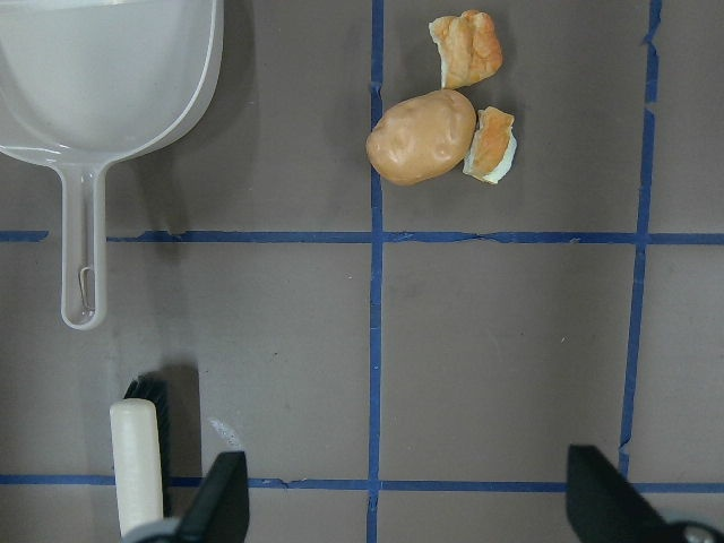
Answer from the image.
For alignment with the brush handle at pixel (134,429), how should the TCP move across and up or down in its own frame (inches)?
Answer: The sideways and vertical offset from the gripper's axis to the brush handle at pixel (134,429) is 8.2 inches to the left and 4.2 inches down.
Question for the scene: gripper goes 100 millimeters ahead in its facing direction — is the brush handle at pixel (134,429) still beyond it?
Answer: yes
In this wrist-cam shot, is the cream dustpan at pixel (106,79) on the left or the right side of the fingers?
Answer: Left.
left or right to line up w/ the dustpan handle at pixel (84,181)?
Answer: Left!
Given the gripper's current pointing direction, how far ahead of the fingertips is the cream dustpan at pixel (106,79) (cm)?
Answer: Still 32.5 centimeters.
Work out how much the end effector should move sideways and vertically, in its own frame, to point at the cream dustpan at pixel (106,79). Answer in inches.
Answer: In the gripper's own frame, pointing the fingers straight at the cream dustpan at pixel (106,79) calls for a shift of 9.4 inches to the left and 7.6 inches up.
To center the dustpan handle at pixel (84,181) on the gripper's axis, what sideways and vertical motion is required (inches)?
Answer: Shift 9.1 inches to the left and 3.9 inches up.
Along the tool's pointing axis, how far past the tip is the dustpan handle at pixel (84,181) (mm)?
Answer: 260 millimeters more.
